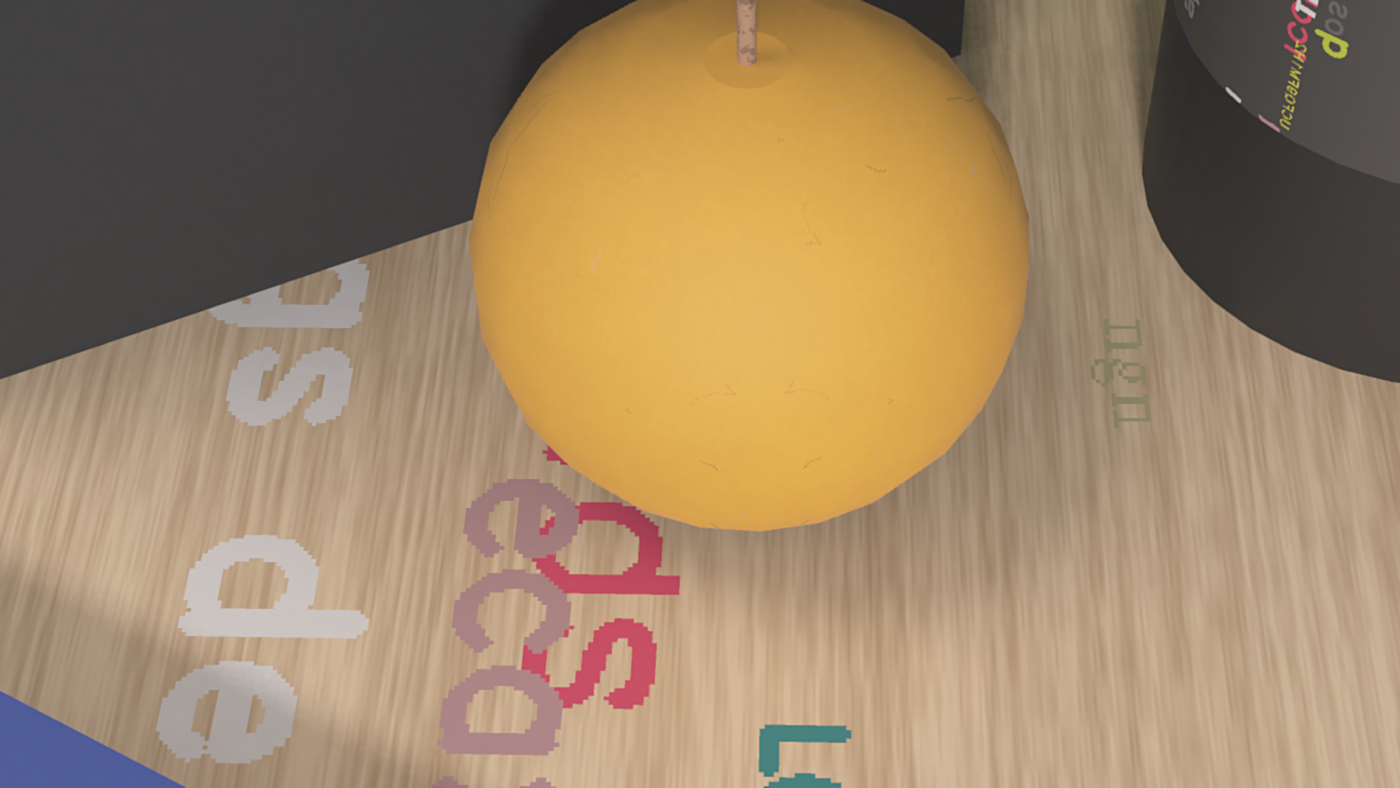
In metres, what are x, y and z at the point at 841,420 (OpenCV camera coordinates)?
(0.018, 0.003, 0.315)

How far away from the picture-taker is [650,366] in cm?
31.2

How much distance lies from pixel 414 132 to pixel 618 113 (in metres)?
0.07

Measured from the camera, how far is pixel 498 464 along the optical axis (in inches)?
14.45

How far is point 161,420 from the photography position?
0.37 meters

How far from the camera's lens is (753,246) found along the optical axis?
0.31m

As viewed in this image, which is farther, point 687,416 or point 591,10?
point 591,10

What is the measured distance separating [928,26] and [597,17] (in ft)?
0.21

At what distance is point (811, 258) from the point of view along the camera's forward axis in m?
0.31

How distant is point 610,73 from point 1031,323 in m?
0.09

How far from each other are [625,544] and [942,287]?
0.07 meters

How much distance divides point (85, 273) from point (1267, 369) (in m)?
0.18

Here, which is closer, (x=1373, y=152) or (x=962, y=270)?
(x=962, y=270)

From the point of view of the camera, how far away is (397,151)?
1.257 ft

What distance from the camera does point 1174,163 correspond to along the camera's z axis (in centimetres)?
38.2

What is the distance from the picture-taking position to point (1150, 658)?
0.34 metres

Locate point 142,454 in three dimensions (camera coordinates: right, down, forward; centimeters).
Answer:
(-8.4, 0.9, 37.0)

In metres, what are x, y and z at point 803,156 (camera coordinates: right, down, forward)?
(0.013, -0.030, 0.309)

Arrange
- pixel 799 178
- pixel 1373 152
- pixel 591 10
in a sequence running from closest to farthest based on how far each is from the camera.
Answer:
pixel 799 178 < pixel 1373 152 < pixel 591 10

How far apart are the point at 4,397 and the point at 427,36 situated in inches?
3.38

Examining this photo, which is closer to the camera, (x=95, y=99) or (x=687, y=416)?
(x=687, y=416)

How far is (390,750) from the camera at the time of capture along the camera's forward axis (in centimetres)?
33.5

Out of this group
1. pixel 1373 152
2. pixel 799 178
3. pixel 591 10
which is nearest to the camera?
pixel 799 178
